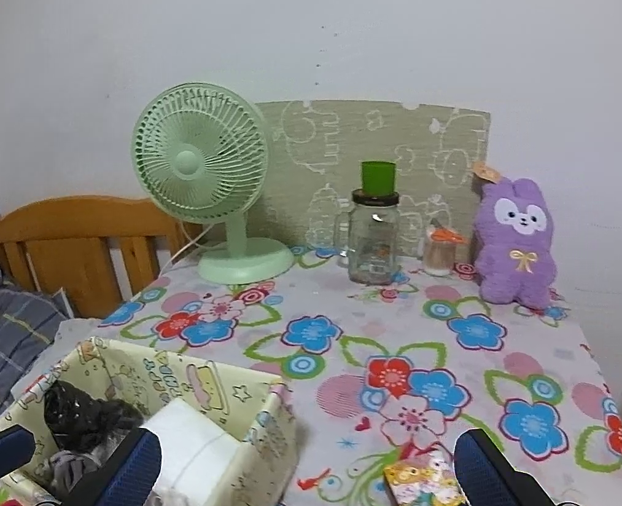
> Estimate the camera's range to the point at (102,283). Round it.
91 centimeters.
> The point at (489,32) is how far from the camera? Round it.
52 centimeters.
> How far does the camera sit from the point at (598,453)? Round it.
25 centimeters.
> how far behind the point at (400,496), depth-wise, is the point at (612,243)? Round it.
34 centimeters.
> Please report the distance between the lens and the point at (603,211). Round it.
55 centimeters.
